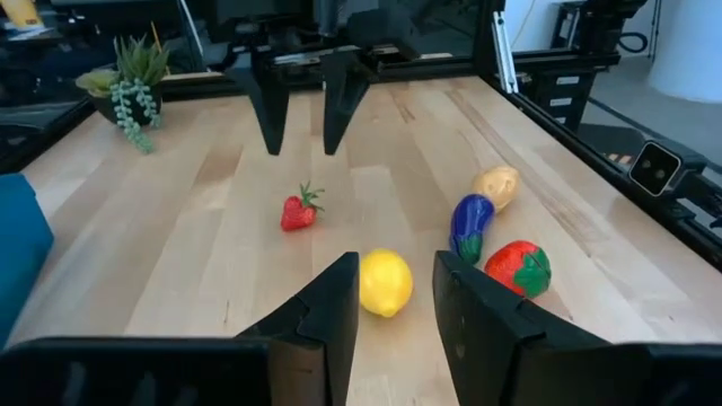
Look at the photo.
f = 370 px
What's the camera depth reading for the lemon at (385, 281)? Give it in mm.
Answer: 251 mm.
What's the camera depth reading for the point at (635, 100)? Give it in mm.
Answer: 2628 mm.
What's the camera depth reading for the point at (283, 47)? Give it in mm.
Answer: 294 mm.
What's the camera depth reading for the point at (197, 36)? Give it in mm.
Answer: 894 mm.
What's the camera depth reading for the point at (35, 308)? Give it in mm.
Answer: 288 mm.
What's the camera depth reading for the point at (29, 160)? Give it in mm.
Answer: 488 mm.
What is the true 3D distance from the point at (29, 160) to the lemon at (385, 281)? Give it in mm.
Answer: 535 mm.
